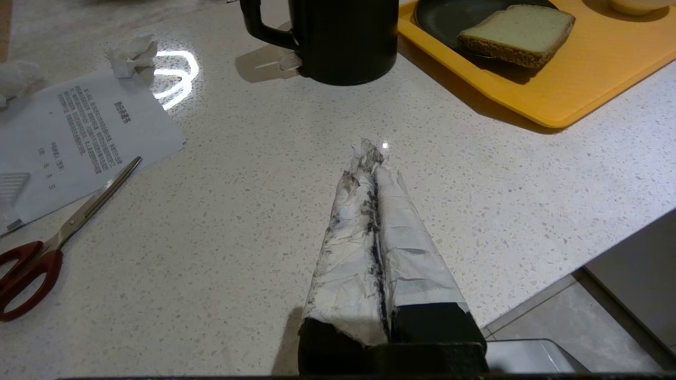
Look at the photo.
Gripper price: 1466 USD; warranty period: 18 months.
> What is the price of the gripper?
1466 USD.
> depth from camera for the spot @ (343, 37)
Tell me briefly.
About 15.8 in.
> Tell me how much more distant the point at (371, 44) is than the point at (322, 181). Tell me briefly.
2.2 in.
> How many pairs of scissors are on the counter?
There is one pair of scissors.
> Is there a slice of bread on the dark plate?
Yes, a slice of bread is on the dark plate.
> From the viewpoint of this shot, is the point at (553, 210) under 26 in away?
yes
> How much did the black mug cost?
I can't tell from the photo what the mug cost.
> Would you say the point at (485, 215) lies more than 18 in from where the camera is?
no
